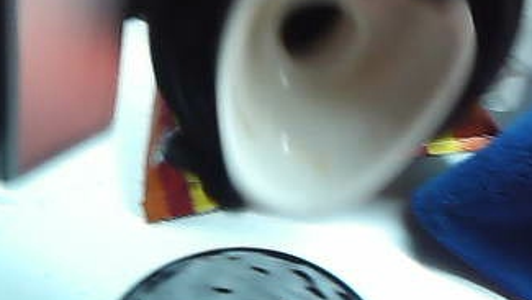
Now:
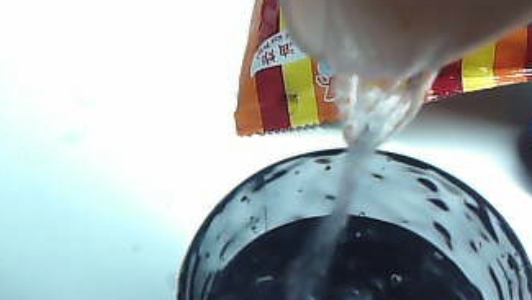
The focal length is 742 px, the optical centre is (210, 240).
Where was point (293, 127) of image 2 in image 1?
[198, 212]
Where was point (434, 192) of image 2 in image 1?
[310, 282]
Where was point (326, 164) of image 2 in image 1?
[211, 262]
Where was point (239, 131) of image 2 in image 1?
[149, 219]
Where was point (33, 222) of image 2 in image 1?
out of view
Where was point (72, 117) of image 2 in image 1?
out of view
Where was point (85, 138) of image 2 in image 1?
out of view
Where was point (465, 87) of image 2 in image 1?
hidden
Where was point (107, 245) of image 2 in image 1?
out of view
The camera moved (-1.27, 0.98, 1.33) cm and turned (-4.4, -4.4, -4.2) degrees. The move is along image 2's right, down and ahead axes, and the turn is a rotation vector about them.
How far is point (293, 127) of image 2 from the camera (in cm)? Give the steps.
Match in image 1: (198, 212)
Lens distortion: small
With the camera's turn undone = (198, 212) rotated by (4.4, 4.4, 4.2) degrees = (259, 156)
Parallax in x = 259 - 293 = -34 px
Pixels from centre = 259 - 210 = 49 px
Depth = (focal length * move right - pixels from centre * move ahead) / parallax = (742 * (-1.27) - 49 * 1.33) / (-34) = (-942.34 - 65.17) / (-34) = -1007.51 / (-34) = 29.6 cm
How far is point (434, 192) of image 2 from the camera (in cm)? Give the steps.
Match in image 1: (310, 282)
Lens distortion: small
With the camera's turn undone = (310, 282) rotated by (4.4, 4.4, 4.2) degrees = (367, 235)
Parallax in x = 367 - 434 = -67 px
Pixels from centre = 367 - 210 = 157 px
Depth = (focal length * move right - pixels from centre * move ahead) / parallax = (742 * (-1.27) - 157 * 1.33) / (-67) = (-942.34 - 208.81) / (-67) = -1151.15 / (-67) = 17.2 cm
